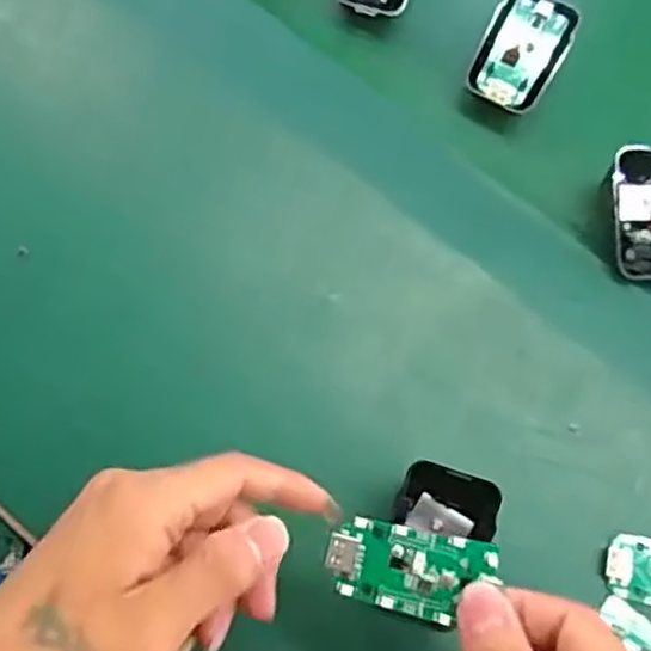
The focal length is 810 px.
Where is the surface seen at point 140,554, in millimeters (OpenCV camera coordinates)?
(-62, 76, 274)

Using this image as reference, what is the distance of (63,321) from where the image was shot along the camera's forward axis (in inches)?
19.30

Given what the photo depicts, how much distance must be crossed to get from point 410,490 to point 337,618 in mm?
350

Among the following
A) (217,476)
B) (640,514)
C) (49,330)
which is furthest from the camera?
(49,330)

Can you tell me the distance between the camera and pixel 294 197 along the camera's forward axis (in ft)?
1.66

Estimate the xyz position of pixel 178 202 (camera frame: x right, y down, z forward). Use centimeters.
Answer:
(-9.3, -7.8, 50.7)

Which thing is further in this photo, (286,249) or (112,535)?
(286,249)

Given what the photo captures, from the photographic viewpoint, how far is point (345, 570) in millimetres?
311

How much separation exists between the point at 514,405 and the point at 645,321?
0.276ft

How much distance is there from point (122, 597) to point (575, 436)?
0.799 feet

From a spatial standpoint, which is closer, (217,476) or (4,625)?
(4,625)

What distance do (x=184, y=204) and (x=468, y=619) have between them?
31.2 centimetres

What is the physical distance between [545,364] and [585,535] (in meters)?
0.09

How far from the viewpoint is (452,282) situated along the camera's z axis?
1.413 feet

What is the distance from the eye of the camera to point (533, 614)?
0.30 m

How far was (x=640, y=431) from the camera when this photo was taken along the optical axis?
0.42 meters

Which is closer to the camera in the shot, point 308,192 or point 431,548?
point 431,548

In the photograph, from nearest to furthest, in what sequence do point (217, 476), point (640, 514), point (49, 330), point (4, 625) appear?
point (4, 625), point (217, 476), point (640, 514), point (49, 330)

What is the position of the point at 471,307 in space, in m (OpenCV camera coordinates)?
(0.076, -0.010, 0.427)

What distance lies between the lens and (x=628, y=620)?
1.271ft

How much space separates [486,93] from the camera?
1.518 ft

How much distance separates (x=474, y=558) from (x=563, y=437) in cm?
12.7

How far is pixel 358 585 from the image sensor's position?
1.018 feet
